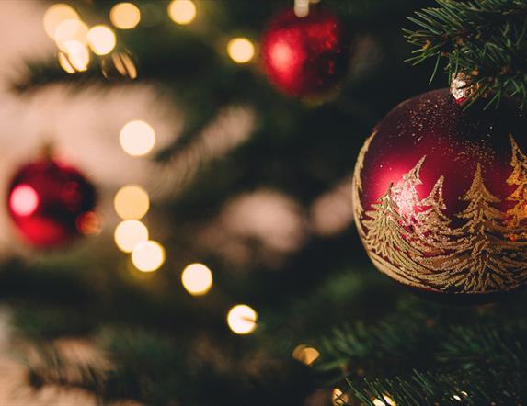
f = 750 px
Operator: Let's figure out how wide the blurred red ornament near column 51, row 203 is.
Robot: 6.0 centimetres
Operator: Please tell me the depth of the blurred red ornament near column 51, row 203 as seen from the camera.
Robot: 48.9 centimetres
